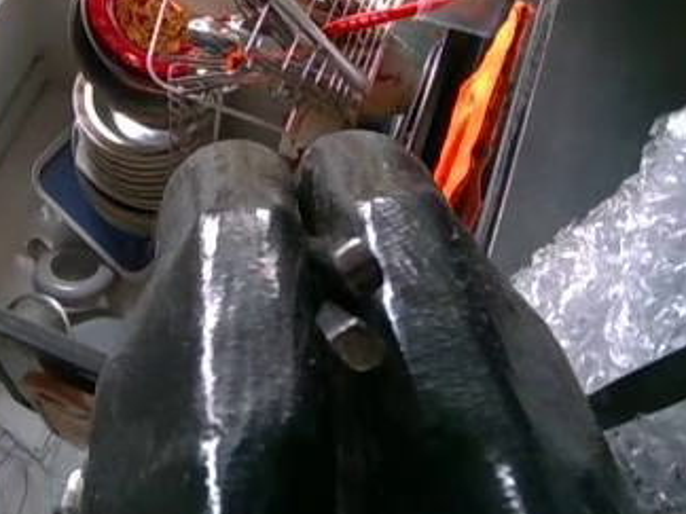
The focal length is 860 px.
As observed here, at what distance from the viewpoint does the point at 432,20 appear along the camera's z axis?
0.804 metres

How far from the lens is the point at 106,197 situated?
118.6cm

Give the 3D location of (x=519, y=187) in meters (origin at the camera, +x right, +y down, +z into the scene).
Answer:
(0.114, -0.047, 0.568)

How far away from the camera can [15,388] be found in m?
0.889

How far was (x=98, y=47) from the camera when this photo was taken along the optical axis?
2.897 ft

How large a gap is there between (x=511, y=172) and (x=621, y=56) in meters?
0.130

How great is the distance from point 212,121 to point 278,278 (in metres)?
0.854

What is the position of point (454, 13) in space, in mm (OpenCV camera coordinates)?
(104, -230, 801)

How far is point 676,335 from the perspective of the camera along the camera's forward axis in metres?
0.159

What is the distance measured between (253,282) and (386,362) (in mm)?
11

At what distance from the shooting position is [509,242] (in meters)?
0.552

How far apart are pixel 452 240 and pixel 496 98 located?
637mm

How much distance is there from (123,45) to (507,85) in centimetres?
41.9

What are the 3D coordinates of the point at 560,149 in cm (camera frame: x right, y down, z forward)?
(14.3, -7.3, 58.2)

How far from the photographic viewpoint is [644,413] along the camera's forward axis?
0.546 ft

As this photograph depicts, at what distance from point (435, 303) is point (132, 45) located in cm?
87.7

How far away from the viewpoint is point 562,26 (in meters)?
0.618

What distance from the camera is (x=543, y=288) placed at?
0.731 ft
